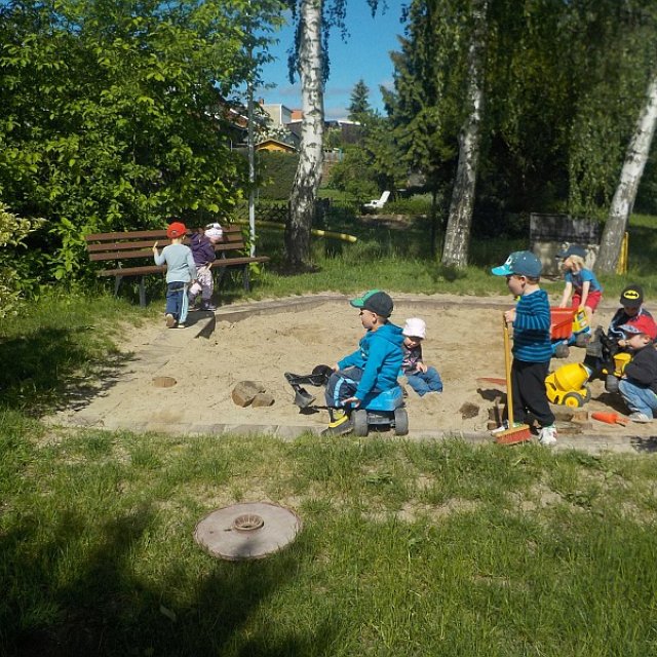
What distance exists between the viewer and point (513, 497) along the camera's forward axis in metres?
4.37

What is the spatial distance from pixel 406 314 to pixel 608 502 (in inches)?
249

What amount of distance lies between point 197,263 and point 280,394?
386cm

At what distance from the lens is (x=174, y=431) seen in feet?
18.1

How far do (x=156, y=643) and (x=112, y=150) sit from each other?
26.2 feet

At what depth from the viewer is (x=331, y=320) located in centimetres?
987

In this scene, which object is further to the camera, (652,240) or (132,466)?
(652,240)

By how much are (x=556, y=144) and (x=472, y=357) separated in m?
11.4

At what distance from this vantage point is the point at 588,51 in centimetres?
1269

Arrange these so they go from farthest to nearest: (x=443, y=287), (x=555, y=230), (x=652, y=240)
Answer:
1. (x=652, y=240)
2. (x=555, y=230)
3. (x=443, y=287)

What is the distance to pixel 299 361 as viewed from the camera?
784 cm

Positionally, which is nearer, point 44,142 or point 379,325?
point 379,325

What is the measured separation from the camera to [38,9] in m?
9.77

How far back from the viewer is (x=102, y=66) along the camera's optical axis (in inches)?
384

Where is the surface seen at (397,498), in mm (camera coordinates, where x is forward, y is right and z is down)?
(4301, 431, 1056)

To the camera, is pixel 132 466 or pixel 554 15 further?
pixel 554 15

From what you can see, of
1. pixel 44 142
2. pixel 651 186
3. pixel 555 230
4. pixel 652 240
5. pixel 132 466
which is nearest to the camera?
pixel 132 466

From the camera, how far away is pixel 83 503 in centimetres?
412

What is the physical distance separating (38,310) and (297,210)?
590cm

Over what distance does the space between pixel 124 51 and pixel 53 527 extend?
797 cm

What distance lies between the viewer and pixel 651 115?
42.0ft

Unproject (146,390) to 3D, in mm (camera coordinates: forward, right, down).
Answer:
(6641, -1749, 596)

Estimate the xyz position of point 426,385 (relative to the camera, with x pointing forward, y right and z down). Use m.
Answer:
(6.95, 0.98, 0.57)
